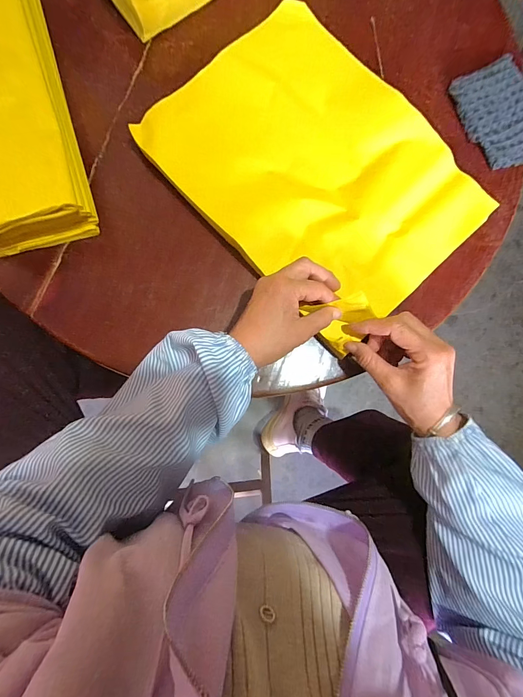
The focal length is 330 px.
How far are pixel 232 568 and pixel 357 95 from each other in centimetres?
50.1

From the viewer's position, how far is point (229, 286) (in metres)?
0.398

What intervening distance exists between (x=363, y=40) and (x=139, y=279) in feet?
1.414

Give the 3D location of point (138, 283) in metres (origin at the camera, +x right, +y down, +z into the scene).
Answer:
(-0.145, -0.076, 0.390)

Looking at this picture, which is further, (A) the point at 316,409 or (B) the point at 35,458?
(A) the point at 316,409

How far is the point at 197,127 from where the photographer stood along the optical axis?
0.383 metres

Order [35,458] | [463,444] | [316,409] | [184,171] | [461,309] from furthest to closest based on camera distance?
[461,309], [316,409], [184,171], [463,444], [35,458]

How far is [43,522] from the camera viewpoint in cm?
21.4

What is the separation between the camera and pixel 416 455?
0.341 m

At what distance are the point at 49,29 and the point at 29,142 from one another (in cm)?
20.5

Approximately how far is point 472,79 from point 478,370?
75.1 cm

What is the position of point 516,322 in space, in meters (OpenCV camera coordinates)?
(0.769, -0.076, 0.991)

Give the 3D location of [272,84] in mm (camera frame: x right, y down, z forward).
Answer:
(13, -311, 396)

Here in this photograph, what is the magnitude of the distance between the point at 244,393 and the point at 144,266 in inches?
7.85

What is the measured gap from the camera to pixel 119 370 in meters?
0.382

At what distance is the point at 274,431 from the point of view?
778 mm

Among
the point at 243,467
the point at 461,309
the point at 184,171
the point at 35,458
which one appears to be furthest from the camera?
the point at 461,309

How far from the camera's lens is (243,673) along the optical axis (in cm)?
16.9

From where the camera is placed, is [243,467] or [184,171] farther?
[243,467]

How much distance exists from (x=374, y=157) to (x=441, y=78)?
174 millimetres

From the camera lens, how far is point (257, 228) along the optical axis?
37.6 cm

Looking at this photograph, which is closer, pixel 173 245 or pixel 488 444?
pixel 488 444

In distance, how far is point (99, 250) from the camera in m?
0.388
